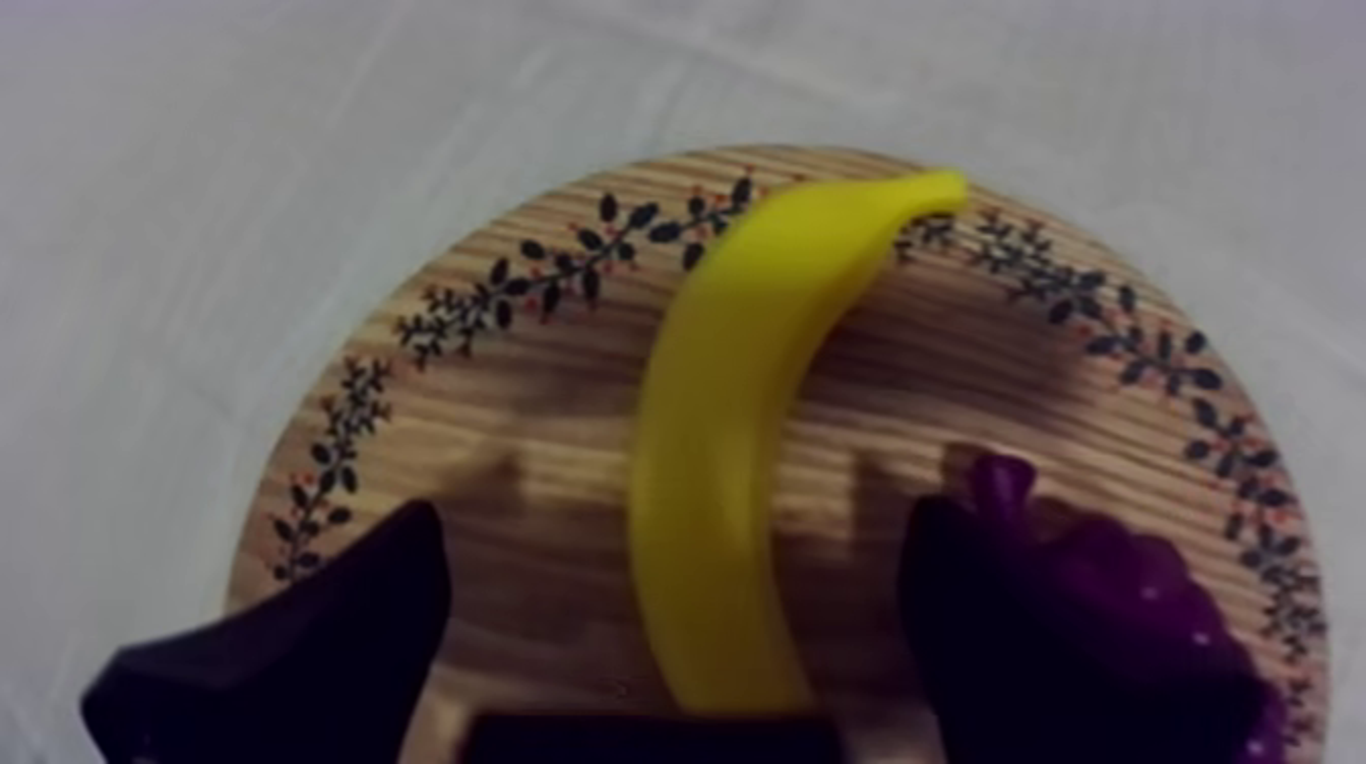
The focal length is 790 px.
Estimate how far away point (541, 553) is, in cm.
19.2
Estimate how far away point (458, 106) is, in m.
0.223
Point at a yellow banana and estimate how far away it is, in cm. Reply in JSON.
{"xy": [730, 448], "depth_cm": 16.6}
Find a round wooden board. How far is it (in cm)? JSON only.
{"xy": [509, 389], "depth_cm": 19.9}
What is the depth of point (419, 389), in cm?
20.1
